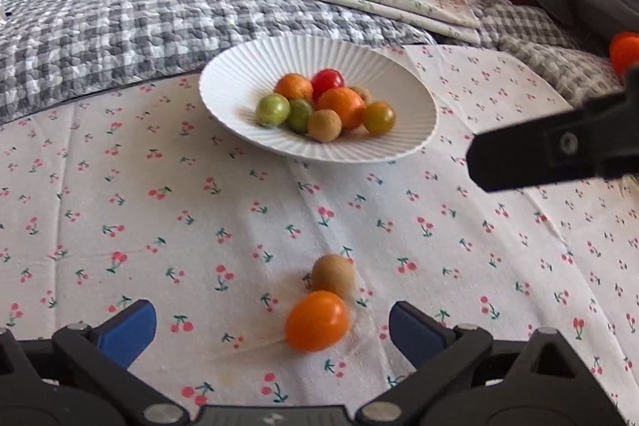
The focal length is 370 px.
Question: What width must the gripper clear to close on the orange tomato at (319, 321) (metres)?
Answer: 0.038 m

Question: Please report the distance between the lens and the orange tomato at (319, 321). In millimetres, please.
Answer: 193 mm

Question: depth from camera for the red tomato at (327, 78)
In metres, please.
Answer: 0.330 m

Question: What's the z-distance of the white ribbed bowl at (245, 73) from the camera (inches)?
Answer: 13.7 in

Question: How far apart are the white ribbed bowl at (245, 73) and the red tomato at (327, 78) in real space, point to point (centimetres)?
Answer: 8.2 cm

